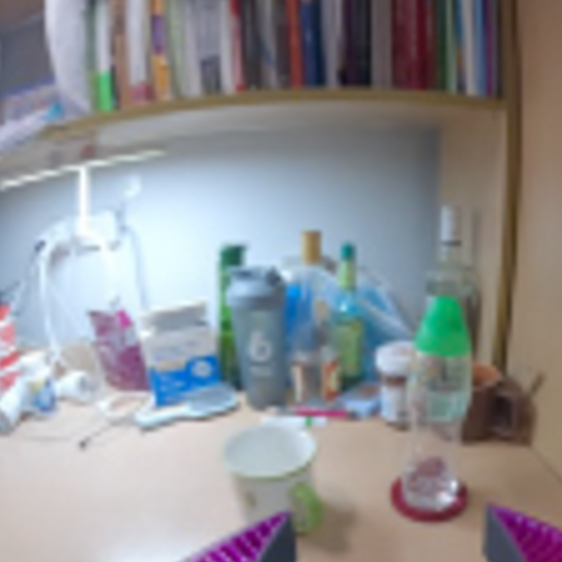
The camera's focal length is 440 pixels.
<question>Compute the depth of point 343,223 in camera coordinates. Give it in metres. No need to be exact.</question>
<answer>about 0.92 metres</answer>
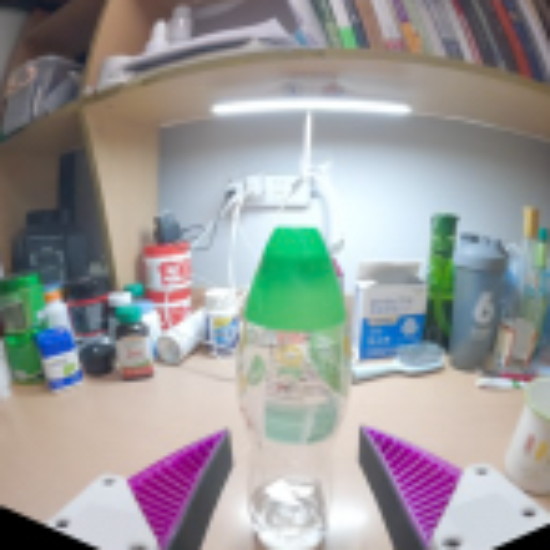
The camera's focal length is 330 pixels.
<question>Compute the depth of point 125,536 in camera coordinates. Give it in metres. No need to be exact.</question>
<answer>about 0.06 metres</answer>
